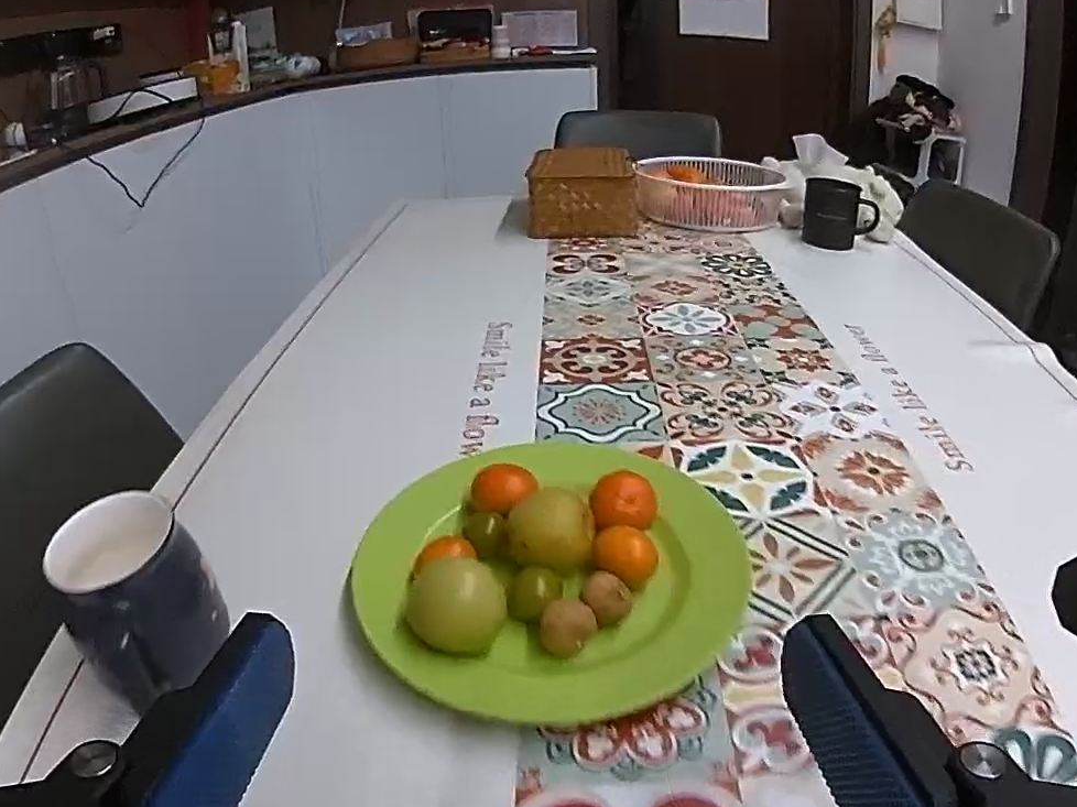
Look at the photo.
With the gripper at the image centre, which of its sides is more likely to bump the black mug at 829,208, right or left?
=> right
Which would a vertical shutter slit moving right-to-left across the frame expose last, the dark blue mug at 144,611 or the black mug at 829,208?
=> the dark blue mug
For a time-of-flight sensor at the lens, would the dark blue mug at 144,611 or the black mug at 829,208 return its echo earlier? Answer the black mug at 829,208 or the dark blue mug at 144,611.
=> the dark blue mug
